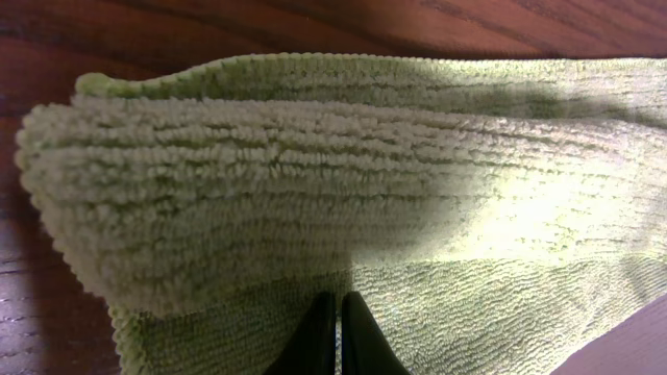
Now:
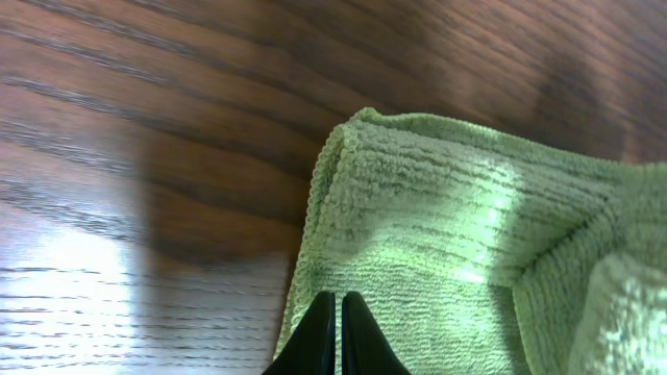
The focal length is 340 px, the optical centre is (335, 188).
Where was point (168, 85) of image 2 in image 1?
out of view
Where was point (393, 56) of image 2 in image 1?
out of view
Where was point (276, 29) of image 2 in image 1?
out of view
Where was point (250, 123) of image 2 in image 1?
out of view
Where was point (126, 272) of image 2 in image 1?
out of view
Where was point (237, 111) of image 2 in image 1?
out of view
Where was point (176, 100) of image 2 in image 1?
out of view
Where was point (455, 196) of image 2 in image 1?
moved
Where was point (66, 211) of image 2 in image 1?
out of view
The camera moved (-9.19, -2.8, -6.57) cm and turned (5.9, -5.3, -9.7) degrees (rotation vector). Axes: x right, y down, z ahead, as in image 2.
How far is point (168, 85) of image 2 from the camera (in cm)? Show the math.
In image 1: out of view, so can't triangulate
Depth ≈ 9.0 cm
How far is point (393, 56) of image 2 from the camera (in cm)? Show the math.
In image 1: out of view, so can't triangulate
Depth ≈ 11.3 cm
